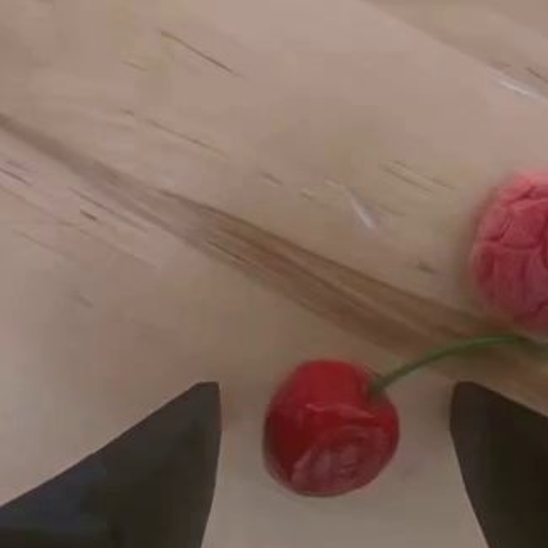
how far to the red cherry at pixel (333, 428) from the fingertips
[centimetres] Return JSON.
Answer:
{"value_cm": 1.0}
